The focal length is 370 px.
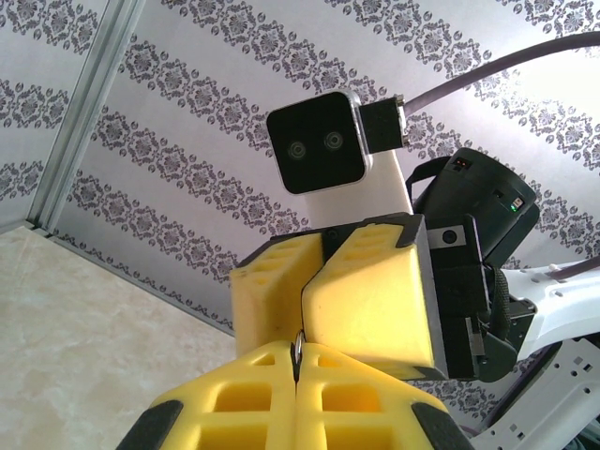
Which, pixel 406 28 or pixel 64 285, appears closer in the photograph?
pixel 64 285

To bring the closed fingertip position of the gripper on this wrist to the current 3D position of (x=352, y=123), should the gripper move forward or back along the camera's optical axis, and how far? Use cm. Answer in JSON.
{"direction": "forward", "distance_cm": 7.2}

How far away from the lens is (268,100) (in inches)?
25.48

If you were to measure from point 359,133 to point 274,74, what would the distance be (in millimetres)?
522

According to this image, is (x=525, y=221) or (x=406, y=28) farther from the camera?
(x=406, y=28)

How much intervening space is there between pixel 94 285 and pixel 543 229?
31.63 inches

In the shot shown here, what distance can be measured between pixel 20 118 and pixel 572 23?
34.79 inches

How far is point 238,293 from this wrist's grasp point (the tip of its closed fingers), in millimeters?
29

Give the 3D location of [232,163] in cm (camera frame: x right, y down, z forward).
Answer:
(-11.3, -11.9, 67.9)

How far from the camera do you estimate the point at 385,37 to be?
0.612 meters

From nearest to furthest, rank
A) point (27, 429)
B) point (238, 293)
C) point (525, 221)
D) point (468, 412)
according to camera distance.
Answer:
point (238, 293), point (525, 221), point (27, 429), point (468, 412)

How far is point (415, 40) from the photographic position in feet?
2.004

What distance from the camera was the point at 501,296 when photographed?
257mm

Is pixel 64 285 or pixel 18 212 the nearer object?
pixel 64 285

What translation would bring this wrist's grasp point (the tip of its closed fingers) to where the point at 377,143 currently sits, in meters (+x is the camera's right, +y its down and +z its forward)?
(0.038, -0.073, 0.076)

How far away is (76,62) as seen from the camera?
59.6 centimetres

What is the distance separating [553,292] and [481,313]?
0.190 metres

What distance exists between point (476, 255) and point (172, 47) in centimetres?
64.0

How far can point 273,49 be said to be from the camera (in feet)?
2.051

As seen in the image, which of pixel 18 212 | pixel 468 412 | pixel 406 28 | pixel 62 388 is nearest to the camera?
pixel 62 388

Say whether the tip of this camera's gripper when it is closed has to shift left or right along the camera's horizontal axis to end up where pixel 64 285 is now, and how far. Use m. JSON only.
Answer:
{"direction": "left", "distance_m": 0.351}

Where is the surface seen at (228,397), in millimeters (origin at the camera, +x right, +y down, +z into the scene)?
(-13, 33, 72)

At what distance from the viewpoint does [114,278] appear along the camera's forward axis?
63.6 centimetres

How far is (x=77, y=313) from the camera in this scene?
522mm

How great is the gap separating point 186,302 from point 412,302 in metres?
0.715

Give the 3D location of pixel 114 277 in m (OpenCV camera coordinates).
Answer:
(-0.311, 0.087, 0.638)

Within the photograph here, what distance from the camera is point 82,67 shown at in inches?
24.21
